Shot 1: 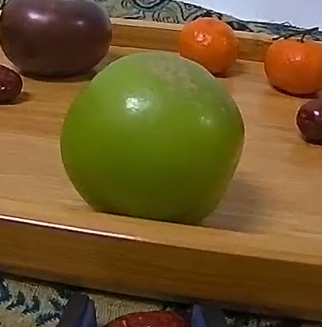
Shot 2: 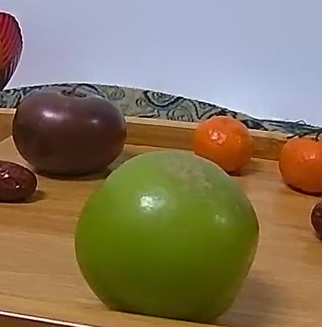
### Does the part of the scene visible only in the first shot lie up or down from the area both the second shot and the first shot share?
down

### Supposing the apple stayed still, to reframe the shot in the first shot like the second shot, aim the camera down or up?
up

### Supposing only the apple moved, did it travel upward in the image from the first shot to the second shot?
no

